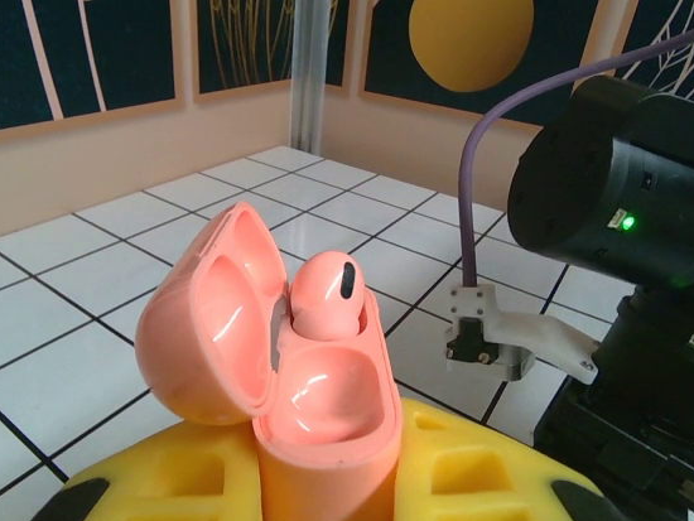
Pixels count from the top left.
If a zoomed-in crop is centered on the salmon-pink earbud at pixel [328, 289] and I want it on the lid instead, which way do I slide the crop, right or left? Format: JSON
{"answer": "left"}
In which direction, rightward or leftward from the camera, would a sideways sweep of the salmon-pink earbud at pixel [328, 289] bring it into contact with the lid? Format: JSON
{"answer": "leftward"}
